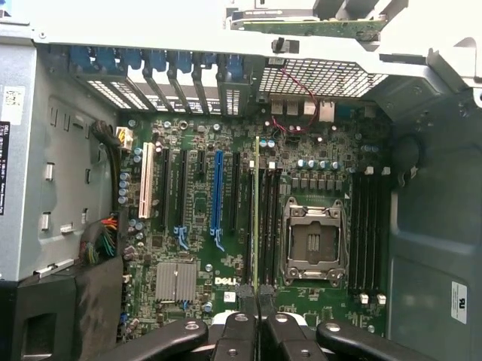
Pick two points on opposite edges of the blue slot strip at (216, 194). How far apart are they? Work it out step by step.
Actual size ≈ 10.8 cm
Opposite edges: (216, 152), (217, 247)
Size in pixels = √((217 - 216)² + (247 - 152)²) = 95 px
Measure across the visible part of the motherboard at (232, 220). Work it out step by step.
Actual size ≈ 30.3 cm
Opposite edges: (129, 222), (387, 218)
Size in pixels = √((387 - 129)² + (222 - 218)²) = 258 px
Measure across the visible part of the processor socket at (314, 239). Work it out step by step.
Actual size ≈ 8.4 cm
Opposite edges: (312, 279), (316, 207)
Size in pixels = √((316 - 312)² + (279 - 207)²) = 72 px
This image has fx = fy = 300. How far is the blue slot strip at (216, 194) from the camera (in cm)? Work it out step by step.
Depth = focal length · actual size / size in pixels = 300 · 10.8 / 95 = 34.1 cm
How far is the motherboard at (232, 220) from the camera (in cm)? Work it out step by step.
Depth = focal length · actual size / size in pixels = 300 · 30.3 / 258 = 35.2 cm
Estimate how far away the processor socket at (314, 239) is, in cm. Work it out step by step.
Depth = focal length · actual size / size in pixels = 300 · 8.4 / 72 = 35.0 cm
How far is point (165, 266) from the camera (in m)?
0.34
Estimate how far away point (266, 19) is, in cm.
29.8
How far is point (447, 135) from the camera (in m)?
0.26
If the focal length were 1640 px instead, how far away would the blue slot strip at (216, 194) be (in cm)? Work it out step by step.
Depth = focal length · actual size / size in pixels = 1640 · 10.8 / 95 = 186.4 cm
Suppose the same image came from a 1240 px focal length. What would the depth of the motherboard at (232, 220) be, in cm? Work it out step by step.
Depth = focal length · actual size / size in pixels = 1240 · 30.3 / 258 = 145.6 cm
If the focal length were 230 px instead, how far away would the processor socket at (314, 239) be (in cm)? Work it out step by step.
Depth = focal length · actual size / size in pixels = 230 · 8.4 / 72 = 26.8 cm
